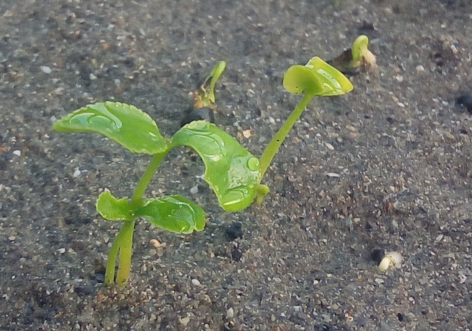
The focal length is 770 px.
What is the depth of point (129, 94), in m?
0.23
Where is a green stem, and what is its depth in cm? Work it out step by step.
Location: (129, 229)
Opposite edges: (110, 284), (155, 154)
Size in pixels = √((155 − 110)² + (284 − 154)²) = 138 px
Physical size ≈ 2.9 cm
Distance from the camera = focal length × physical size ÷ size in pixels = 770 × 2.9 ÷ 138 = 16.2 cm
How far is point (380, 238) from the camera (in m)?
0.20
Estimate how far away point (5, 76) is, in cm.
23.1
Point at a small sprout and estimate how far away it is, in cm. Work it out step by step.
Location: (149, 141)
Opposite edges: (56, 130), (258, 167)
Size in pixels = √((258 − 56)² + (167 − 130)²) = 205 px
Physical size ≈ 3.7 cm
Distance from the camera = focal length × physical size ÷ size in pixels = 770 × 3.7 ÷ 205 = 13.9 cm
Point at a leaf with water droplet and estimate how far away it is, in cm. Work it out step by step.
Location: (117, 125)
Opposite edges: (57, 120), (165, 139)
Size in pixels = √((165 − 57)² + (139 − 120)²) = 110 px
Physical size ≈ 2.0 cm
Distance from the camera = focal length × physical size ÷ size in pixels = 770 × 2.0 ÷ 110 = 14.0 cm
